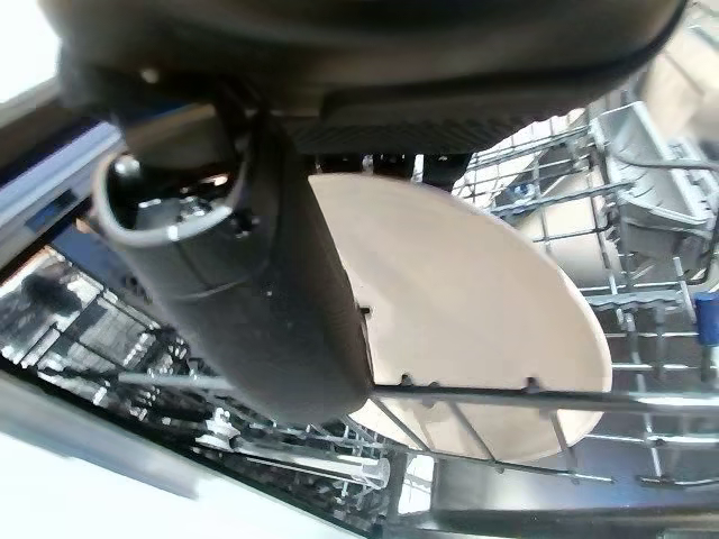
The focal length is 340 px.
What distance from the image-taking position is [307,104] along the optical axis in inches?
2.11

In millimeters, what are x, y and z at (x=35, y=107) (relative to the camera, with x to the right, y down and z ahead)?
(-136, -73, 143)

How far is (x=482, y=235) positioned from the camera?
0.107 metres

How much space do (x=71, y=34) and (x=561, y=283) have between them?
0.127m

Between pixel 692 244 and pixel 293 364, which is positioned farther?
pixel 692 244

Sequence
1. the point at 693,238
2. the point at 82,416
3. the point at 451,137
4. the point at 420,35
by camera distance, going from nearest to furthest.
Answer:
the point at 420,35 → the point at 451,137 → the point at 82,416 → the point at 693,238

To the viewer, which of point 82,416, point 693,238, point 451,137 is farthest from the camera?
point 693,238

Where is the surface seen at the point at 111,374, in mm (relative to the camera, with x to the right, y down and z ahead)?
(-136, 53, 191)

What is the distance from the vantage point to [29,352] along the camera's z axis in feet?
0.528

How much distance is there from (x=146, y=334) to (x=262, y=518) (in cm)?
16.4

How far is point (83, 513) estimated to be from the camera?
154 mm

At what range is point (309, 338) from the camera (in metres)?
0.076

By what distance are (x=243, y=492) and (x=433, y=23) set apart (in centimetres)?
29.1

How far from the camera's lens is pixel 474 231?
0.107 metres

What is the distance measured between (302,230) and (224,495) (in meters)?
0.239

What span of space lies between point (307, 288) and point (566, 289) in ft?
0.297

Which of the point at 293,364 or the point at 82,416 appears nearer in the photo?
the point at 293,364

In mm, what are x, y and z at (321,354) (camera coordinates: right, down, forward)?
(-8, 18, 82)

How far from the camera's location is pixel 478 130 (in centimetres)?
6.6

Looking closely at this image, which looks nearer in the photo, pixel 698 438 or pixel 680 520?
pixel 698 438

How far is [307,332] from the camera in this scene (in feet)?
0.245

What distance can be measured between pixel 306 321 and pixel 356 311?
24mm

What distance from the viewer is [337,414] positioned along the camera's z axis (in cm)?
10.4
